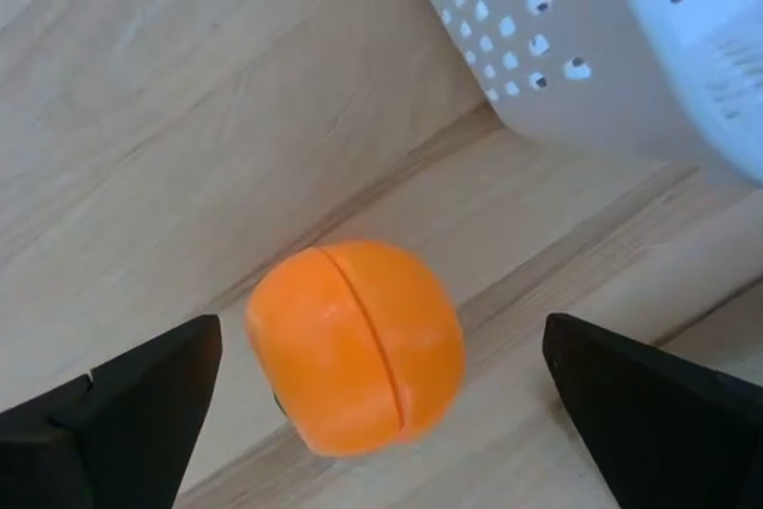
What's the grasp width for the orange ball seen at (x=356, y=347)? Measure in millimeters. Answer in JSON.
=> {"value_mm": 45}
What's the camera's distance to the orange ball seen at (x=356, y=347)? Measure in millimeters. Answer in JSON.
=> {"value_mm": 97}
